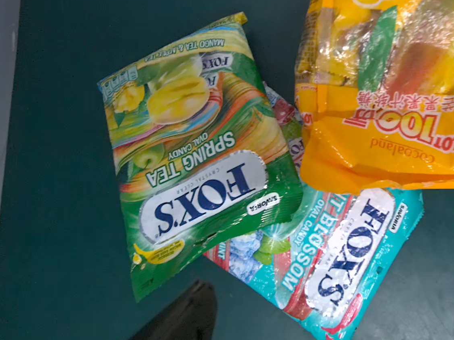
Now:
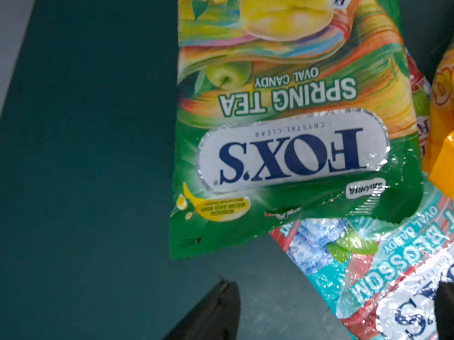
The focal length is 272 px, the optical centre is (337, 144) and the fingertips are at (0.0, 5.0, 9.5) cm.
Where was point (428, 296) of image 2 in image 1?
[339, 267]
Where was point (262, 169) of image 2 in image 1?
[185, 215]
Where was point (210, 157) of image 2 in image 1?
[149, 219]
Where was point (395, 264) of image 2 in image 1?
[307, 252]
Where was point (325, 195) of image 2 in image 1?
[233, 218]
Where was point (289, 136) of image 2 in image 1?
[198, 186]
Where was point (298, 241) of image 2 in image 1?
[233, 259]
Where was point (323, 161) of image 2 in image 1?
[224, 194]
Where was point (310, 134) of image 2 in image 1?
[211, 179]
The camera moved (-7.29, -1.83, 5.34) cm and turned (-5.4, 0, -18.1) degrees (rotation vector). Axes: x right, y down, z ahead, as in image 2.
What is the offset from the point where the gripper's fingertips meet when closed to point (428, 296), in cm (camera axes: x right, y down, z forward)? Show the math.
In image 1: (339, 267)
Lens distortion: small
With the camera's turn undone = (339, 267) rotated by (5.4, 0, 18.1) degrees = (306, 232)
Disparity in x = 306 − 428 = -122 px
Pixels from centre = 306 − 337 = -31 px
Depth = (focal length × move right − pixels from centre × move ahead) ÷ disparity = (272 × (-7.29) − (-31) × 5.34) ÷ (-122) = (-1982.88 − (-165.54)) ÷ (-122) = -1817.34 ÷ (-122) = 14.9 cm
Right of the camera ≈ 5.0 cm
Down from the camera ≈ 7.9 cm
From the fingertips = (right, down, depth) − fingertips = (5.0, 7.9, 14.9) − (0.0, 5.0, 9.5) = (5.0, 2.9, 5.4) cm
Between the fingers? no
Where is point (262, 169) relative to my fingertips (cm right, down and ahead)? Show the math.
In image 1: (185, 215)
Lens distortion: small
With the camera's turn undone = (185, 215) rotated by (5.4, 0, 18.1) degrees = (176, 139)
Disparity in x = 176 − 262 = -86 px
Pixels from centre = 176 − 337 = -161 px
Depth = (focal length × move right − pixels from centre × move ahead) ÷ disparity = (272 × (-7.29) − (-161) × 5.34) ÷ (-86) = (-1982.88 − (-859.74)) ÷ (-86) = -1123.14 ÷ (-86) = 13.1 cm
Right of the camera = (x − centre x) × depth ÷ focal length = (262 − 337) × 13.1 ÷ 272 = -3.6 cm
Down from the camera = (y − centre y) × depth ÷ focal length = (169 − 144) × 13.1 ÷ 272 = 1.2 cm
From the fingertips = (right, down, depth) − fingertips = (-3.6, 1.2, 13.1) − (0.0, 5.0, 9.5) = (-3.6, -3.8, 3.6) cm
Between the fingers? no
